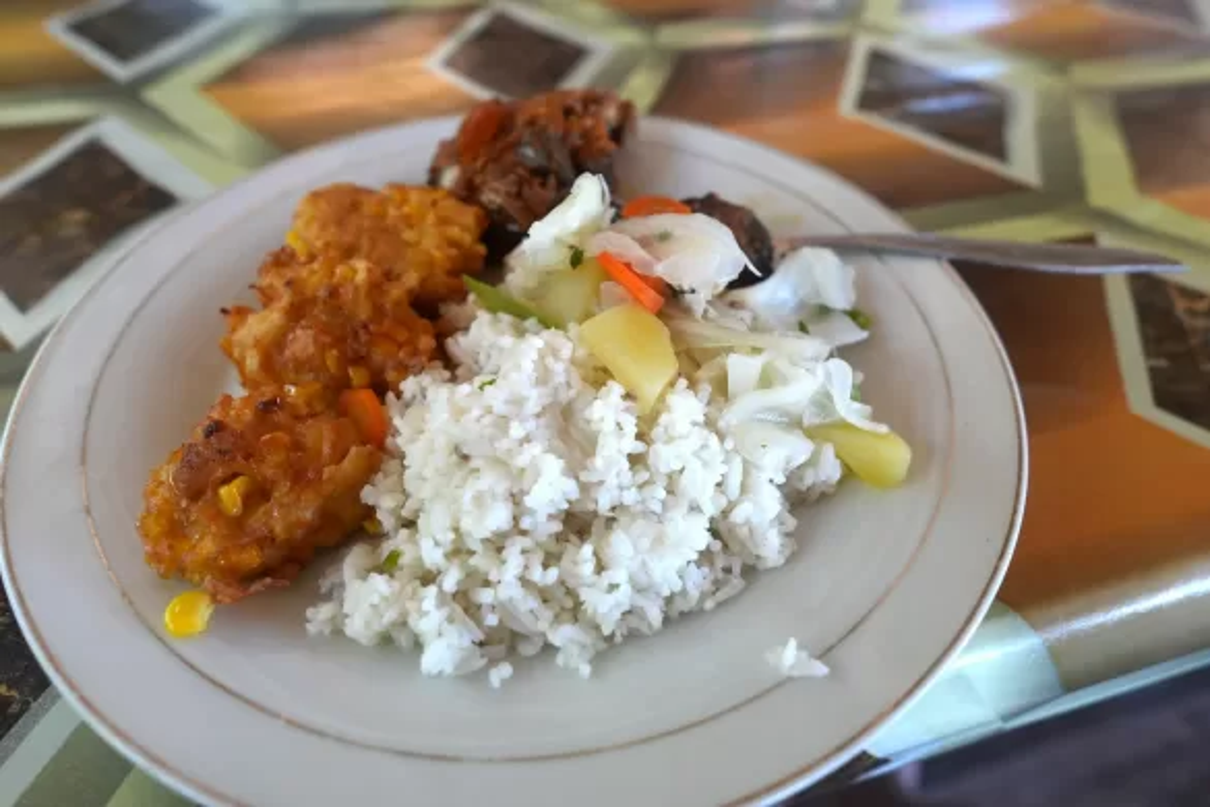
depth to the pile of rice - 30cm.
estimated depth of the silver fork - 37cm.
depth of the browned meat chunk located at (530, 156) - 39cm.
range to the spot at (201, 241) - 38cm.
